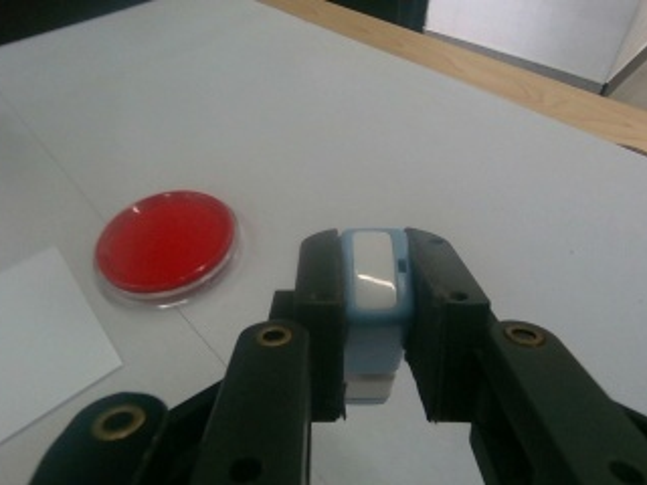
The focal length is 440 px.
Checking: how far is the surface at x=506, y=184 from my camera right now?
11.2 in
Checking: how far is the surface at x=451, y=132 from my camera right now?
12.9 in
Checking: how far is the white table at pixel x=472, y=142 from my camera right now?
12.5 in
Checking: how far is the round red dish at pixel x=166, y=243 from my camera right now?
9.7 in
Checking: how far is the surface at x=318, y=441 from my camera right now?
7.2 in
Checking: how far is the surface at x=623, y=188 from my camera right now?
10.9 in
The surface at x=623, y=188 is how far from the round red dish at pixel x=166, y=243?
11.2 in
